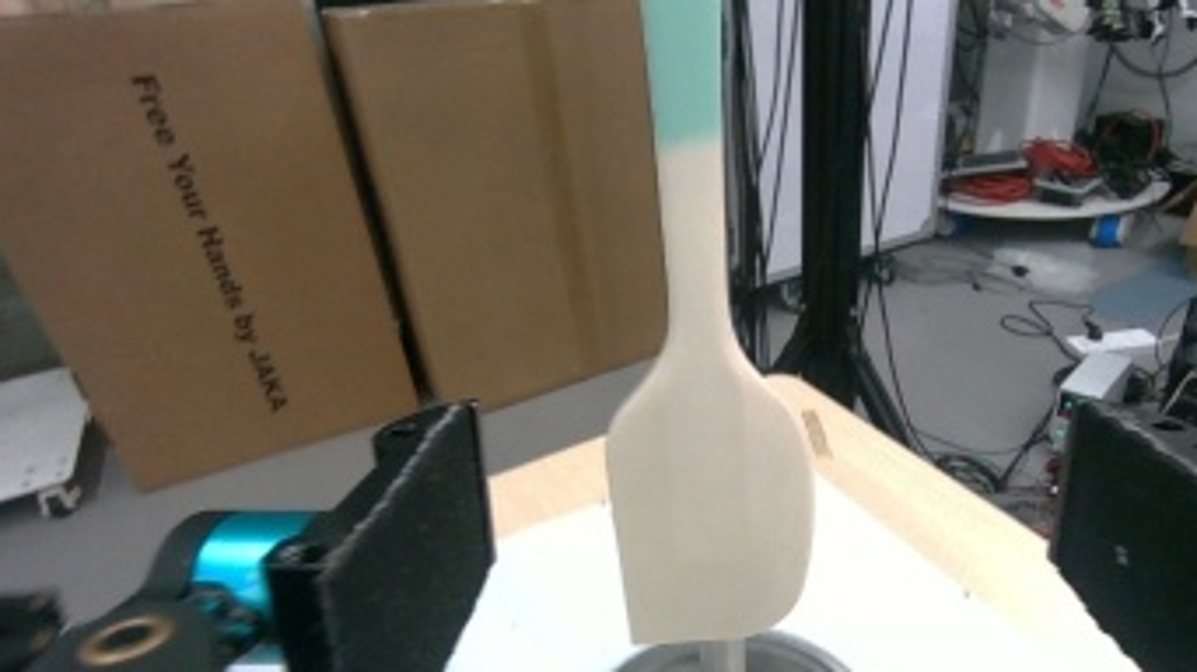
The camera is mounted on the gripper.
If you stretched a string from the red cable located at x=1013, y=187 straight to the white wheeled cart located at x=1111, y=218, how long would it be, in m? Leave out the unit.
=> 0.34
